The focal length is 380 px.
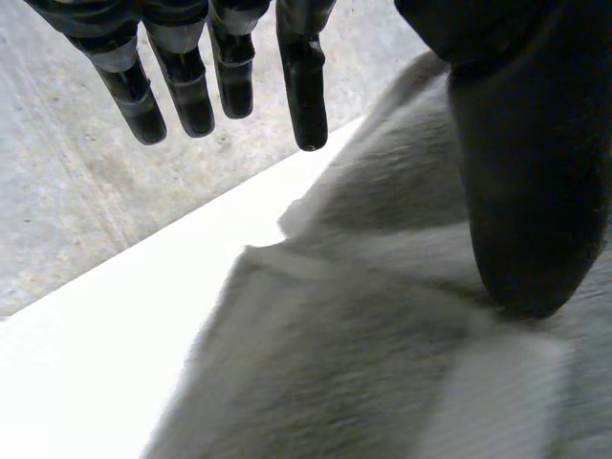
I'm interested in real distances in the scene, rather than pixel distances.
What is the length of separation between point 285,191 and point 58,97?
0.302 m

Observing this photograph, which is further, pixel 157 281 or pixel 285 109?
pixel 285 109

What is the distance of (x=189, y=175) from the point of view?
22.38 inches

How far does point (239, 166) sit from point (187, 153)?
9.1 centimetres

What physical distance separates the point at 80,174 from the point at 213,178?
18.6cm

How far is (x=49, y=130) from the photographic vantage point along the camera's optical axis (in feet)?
1.478

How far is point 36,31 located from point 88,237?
0.825 ft

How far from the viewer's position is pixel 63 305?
1.271 feet

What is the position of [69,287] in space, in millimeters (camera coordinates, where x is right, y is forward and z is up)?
(-284, 445, -65)

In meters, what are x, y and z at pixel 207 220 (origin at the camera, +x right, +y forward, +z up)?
(-0.128, 0.482, 0.016)

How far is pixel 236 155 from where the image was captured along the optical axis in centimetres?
62.2

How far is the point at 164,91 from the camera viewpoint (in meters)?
0.539

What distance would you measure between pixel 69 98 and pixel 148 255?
226 millimetres

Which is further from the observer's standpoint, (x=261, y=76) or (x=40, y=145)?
(x=261, y=76)

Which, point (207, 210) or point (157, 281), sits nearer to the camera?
point (157, 281)

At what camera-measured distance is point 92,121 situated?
1.579 feet

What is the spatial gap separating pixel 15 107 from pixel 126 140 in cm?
12.2

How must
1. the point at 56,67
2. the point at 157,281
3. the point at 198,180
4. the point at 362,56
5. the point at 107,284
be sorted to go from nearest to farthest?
the point at 157,281
the point at 107,284
the point at 56,67
the point at 198,180
the point at 362,56

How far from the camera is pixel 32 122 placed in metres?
0.440

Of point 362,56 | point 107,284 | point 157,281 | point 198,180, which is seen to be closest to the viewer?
point 157,281

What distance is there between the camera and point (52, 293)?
449mm

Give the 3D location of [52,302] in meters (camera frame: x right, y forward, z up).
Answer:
(-0.284, 0.415, -0.078)

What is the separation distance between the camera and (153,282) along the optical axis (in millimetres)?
345
